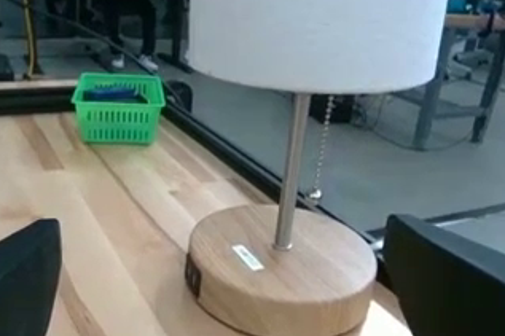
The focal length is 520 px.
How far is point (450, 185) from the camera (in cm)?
279.5
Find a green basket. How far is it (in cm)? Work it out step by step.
Pixel: (110, 121)
Edges: (75, 107), (159, 110)
Apparent size = sqrt((159 - 75)**2 + (110 - 107)**2) = 84 px
True size ~ 10.3 cm
Depth = focal length * true size / apparent size = 520 * 10.3 / 84 = 63.8 cm
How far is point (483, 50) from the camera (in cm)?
445.5
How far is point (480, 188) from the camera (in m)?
2.78
